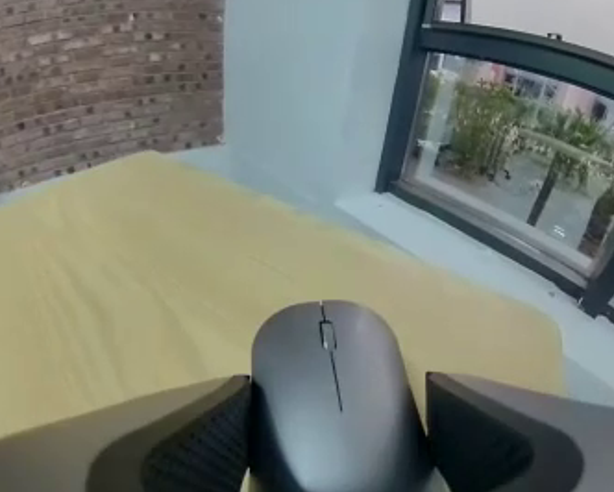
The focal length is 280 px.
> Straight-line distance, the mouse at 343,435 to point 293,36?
Around 126.2 centimeters, point to point.
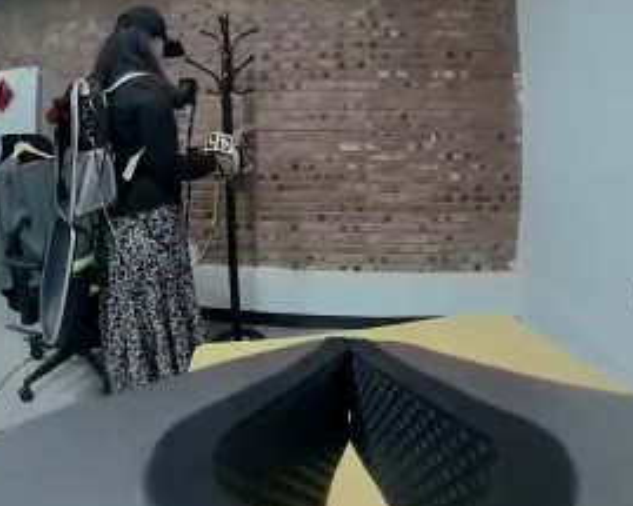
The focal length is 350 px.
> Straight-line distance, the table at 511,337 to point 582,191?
Around 103.9 centimeters, point to point.
